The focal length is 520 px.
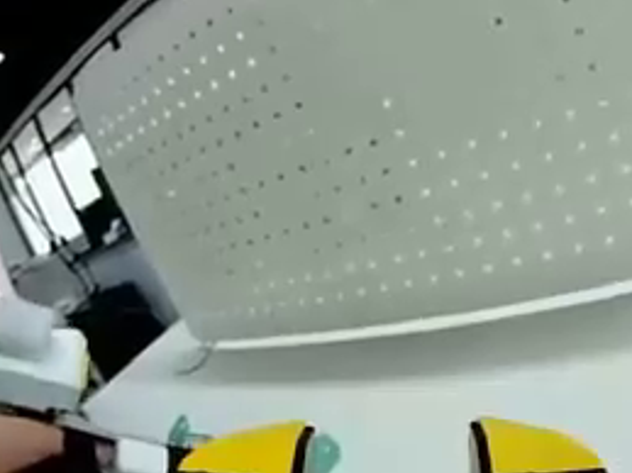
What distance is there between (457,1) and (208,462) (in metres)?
0.331

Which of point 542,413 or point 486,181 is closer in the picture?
point 542,413

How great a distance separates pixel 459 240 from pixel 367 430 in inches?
6.70

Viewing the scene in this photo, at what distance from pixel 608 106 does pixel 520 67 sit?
0.068 meters

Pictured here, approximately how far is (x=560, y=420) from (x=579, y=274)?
0.449 ft

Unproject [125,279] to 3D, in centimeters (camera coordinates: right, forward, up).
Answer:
(-106.5, 274.4, -25.2)

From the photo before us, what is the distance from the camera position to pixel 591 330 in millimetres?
341

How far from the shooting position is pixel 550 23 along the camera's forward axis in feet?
0.972

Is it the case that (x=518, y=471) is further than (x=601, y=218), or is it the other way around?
(x=601, y=218)

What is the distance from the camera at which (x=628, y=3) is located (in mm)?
263

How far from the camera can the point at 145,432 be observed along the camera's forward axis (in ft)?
1.713

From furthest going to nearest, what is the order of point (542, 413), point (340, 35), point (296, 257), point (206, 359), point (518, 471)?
point (206, 359) → point (296, 257) → point (340, 35) → point (542, 413) → point (518, 471)

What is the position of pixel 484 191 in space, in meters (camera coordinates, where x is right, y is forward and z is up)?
(0.129, 0.379, 0.034)

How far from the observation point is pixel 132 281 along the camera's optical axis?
2719 mm

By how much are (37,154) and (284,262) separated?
5.846 m

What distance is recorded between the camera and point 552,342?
355 mm

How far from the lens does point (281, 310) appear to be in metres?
0.559

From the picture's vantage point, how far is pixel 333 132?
422mm

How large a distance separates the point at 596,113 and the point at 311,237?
0.279m

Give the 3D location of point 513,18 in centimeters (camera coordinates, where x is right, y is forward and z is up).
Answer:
(13.1, 30.8, 14.7)

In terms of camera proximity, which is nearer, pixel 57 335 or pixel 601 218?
pixel 57 335

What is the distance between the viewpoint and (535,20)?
0.301 metres

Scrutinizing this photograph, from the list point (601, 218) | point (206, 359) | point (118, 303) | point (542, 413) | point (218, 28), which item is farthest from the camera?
point (118, 303)
